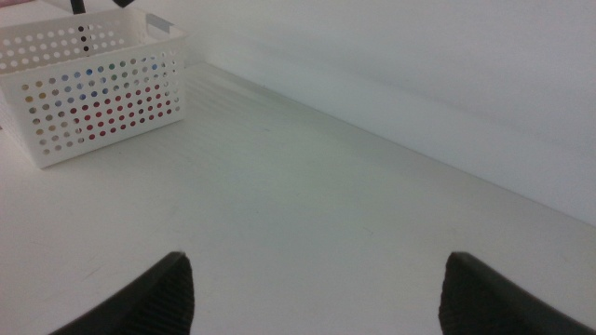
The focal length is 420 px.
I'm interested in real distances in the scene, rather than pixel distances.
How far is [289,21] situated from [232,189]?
13.17 inches

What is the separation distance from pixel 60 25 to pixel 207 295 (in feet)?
1.66

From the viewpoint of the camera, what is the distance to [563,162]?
555 millimetres

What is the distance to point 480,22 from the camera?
21.47 inches

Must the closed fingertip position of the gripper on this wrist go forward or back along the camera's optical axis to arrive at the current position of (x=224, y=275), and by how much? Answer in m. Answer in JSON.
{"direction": "forward", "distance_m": 0.340}

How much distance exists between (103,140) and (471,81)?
53.3 centimetres

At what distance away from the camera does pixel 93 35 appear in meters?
0.71

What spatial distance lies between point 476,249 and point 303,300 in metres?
0.23

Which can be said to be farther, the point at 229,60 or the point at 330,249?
the point at 229,60

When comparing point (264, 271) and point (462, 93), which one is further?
point (462, 93)

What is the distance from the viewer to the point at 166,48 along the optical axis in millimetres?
627

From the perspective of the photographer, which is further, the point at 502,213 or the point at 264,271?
the point at 502,213

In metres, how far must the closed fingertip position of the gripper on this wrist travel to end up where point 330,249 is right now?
0.39

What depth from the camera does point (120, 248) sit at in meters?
0.48

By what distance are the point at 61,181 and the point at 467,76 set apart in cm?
57.1

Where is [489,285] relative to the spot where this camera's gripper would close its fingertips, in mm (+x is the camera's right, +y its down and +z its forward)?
(36, -5, -24)

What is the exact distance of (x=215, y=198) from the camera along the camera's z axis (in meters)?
0.56

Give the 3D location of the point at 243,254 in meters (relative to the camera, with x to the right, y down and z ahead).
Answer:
(-0.063, 0.100, 0.486)

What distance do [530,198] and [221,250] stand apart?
0.44m

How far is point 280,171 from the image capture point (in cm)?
62.6

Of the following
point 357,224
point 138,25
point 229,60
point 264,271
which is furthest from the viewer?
point 229,60

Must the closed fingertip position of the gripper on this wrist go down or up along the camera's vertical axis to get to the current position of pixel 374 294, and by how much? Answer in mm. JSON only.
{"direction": "down", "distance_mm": 104}

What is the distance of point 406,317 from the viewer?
428 millimetres

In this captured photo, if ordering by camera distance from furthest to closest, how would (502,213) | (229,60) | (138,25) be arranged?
1. (229,60)
2. (138,25)
3. (502,213)

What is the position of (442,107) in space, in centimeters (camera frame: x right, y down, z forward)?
(21.5, -8.9, 62.8)

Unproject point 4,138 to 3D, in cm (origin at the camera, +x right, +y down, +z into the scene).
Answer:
(-44.7, -4.5, 64.3)

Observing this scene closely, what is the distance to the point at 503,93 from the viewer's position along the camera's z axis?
0.57 m
